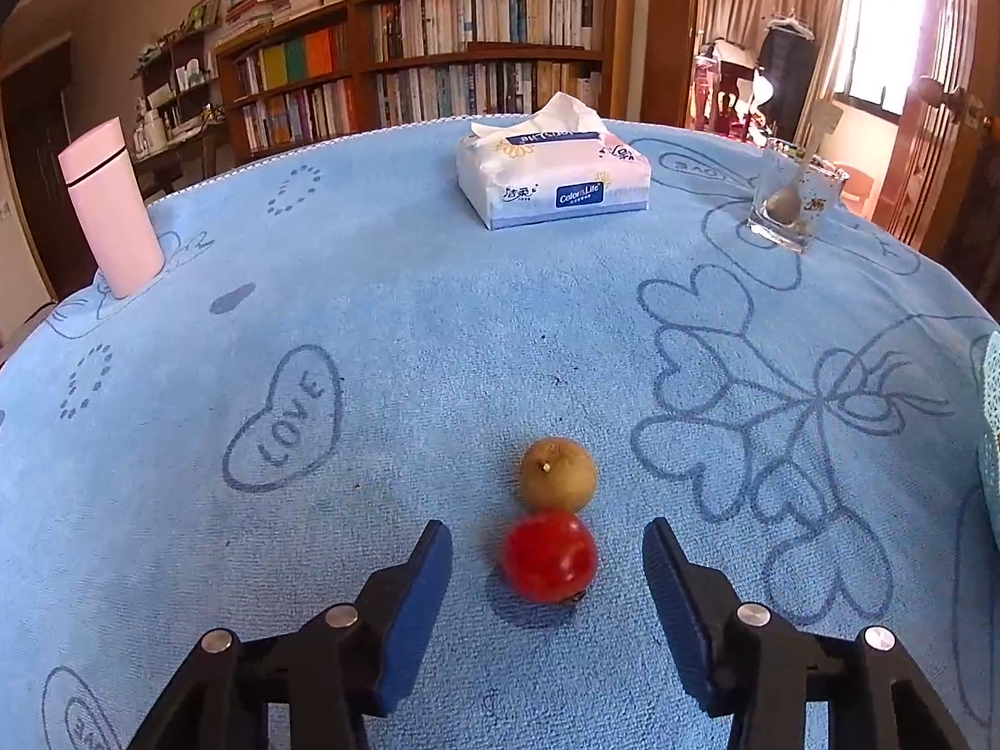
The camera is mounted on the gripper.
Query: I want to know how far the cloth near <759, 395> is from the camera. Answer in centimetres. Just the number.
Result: 18.9
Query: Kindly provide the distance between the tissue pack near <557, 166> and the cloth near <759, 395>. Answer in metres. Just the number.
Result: 0.193
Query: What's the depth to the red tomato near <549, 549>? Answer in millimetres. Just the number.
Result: 123
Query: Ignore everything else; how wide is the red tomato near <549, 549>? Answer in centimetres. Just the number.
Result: 2.7
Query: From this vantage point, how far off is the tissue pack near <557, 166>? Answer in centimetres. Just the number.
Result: 26.1
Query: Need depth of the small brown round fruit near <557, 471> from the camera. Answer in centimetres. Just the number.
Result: 14.0
